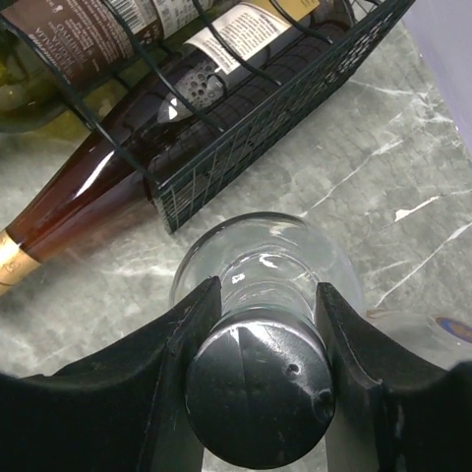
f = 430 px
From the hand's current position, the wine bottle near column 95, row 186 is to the left.
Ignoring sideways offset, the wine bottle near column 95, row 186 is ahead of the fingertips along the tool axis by 4 inches.
